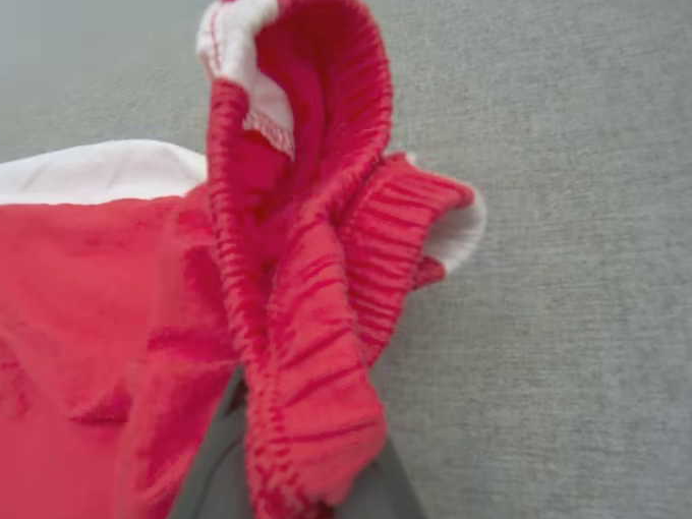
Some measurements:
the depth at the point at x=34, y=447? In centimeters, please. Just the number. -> 14.3
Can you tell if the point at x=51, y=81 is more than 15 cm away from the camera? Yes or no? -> Yes
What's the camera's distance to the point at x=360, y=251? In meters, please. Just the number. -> 0.105
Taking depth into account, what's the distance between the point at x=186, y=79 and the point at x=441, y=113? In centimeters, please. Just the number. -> 14.5
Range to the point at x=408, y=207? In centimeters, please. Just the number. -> 10.5
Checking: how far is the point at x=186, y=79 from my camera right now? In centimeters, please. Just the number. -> 26.3
